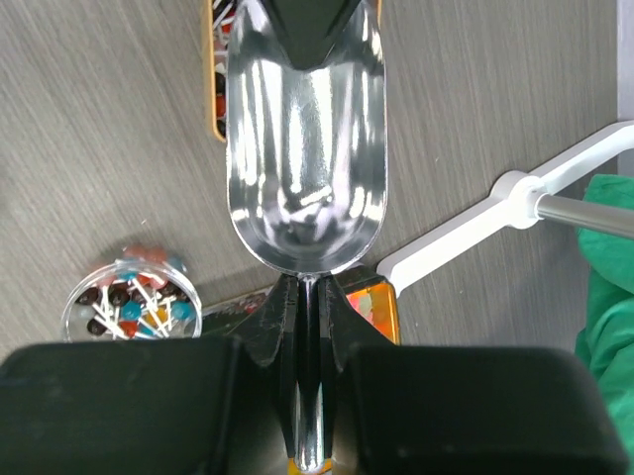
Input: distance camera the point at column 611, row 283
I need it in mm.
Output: Around 362 millimetres.
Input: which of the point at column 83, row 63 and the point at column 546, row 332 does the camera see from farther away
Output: The point at column 546, row 332.
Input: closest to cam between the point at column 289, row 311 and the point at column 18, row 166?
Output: The point at column 289, row 311.
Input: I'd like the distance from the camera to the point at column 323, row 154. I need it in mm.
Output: Around 143 millimetres.
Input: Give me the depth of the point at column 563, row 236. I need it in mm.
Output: Around 472 millimetres.
